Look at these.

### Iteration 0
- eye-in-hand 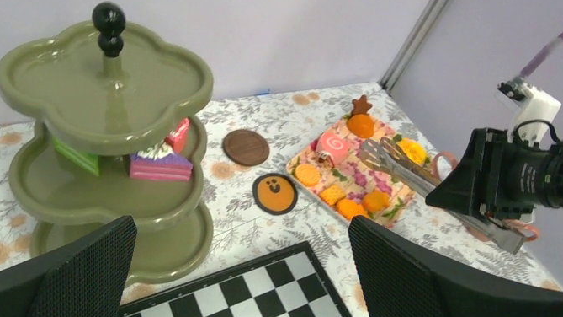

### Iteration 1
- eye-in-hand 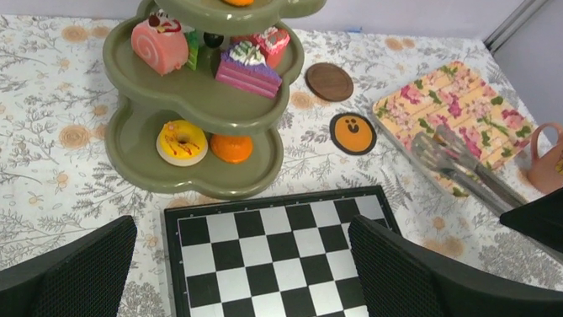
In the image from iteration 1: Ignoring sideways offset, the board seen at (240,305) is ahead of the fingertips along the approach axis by 68 mm.
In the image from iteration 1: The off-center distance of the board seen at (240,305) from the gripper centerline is 8 mm left.
